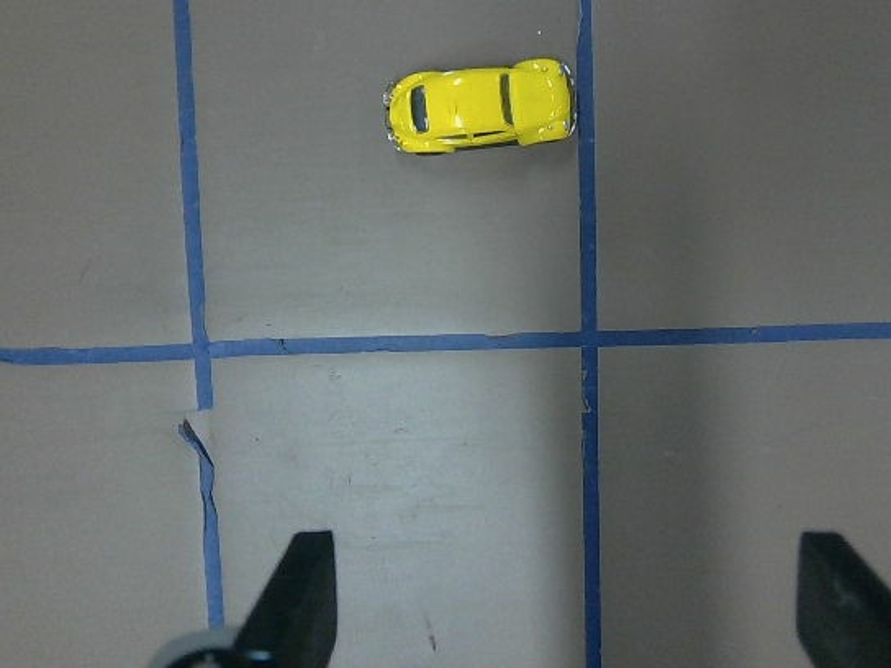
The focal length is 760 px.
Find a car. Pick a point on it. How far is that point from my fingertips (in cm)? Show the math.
Where the fingertips would meet: pixel (561, 550), depth ≈ 16.0 cm
Car: pixel (441, 112), depth ≈ 42.4 cm
Ahead = object depth - fingertip depth = 42.4 - 16.0 = 26.4 cm
Right of the fingertips ≈ -4.6 cm
Down from the fingertips ≈ -15.0 cm
Straight-line distance = √(ahead² + right² + down²) = √(26.4² + (-4.6)² + (-15.0)²) = 30.7 cm
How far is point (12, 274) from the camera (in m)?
0.47
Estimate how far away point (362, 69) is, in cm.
45.6
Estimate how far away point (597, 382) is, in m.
0.47
